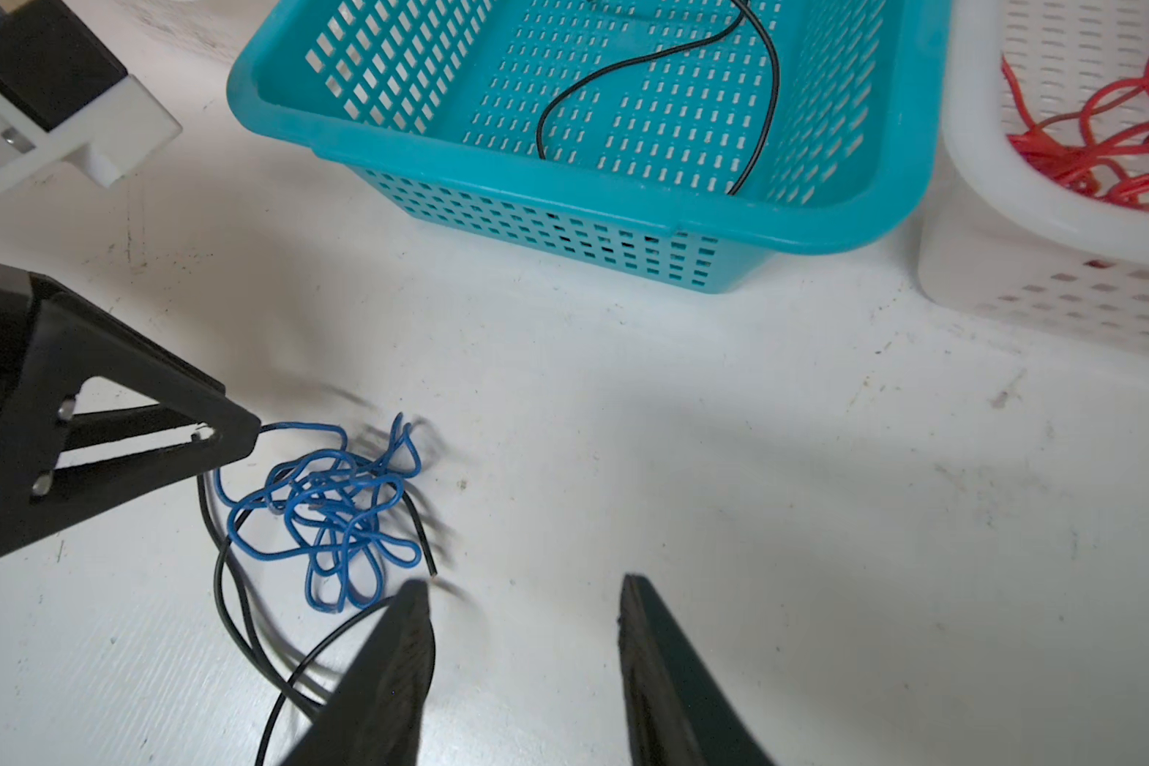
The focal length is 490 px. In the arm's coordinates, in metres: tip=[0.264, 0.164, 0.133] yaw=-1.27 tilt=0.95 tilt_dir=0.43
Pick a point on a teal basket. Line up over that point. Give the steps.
Teal basket: at (405, 65)
Spot straight below the gripper: (571, 603)
Error right in the picture ≈ -0.081 m
Error up in the picture ≈ 0.256 m
Picture right, in the arm's axes = (cos(yaw), sin(yaw)) = (cos(-1.27), sin(-1.27)) = (0.296, -0.955)
Picture up, in the arm's axes = (-sin(yaw), cos(yaw)) = (0.955, 0.296)
Move = error right · picture right + error up · picture up = -0.081 · (0.296, -0.955) + 0.256 · (0.955, 0.296) = (0.221, 0.153) m
New position = tip + move = (0.264, 0.164) + (0.221, 0.153) = (0.485, 0.317) m
Length of the move = √(0.221² + 0.153²) = 0.269 m
Already lined up (within 0.02 m)? 0.269 ≥ 0.02, so no
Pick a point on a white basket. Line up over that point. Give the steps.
White basket: at (1040, 257)
Spot straight below the gripper: (571, 603)
Error right in the picture ≈ 0.163 m
Error up in the picture ≈ 0.096 m
Picture right, in the arm's axes = (cos(yaw), sin(yaw)) = (cos(-1.27), sin(-1.27)) = (0.296, -0.955)
Picture up, in the arm's axes = (-sin(yaw), cos(yaw)) = (0.955, 0.296)
Move = error right · picture right + error up · picture up = 0.163 · (0.296, -0.955) + 0.096 · (0.955, 0.296) = (0.140, -0.127) m
New position = tip + move = (0.264, 0.164) + (0.140, -0.127) = (0.404, 0.037) m
Length of the move = √(0.140² + (-0.127)²) = 0.189 m
Already lined up (within 0.02 m)? 0.189 ≥ 0.02, so no
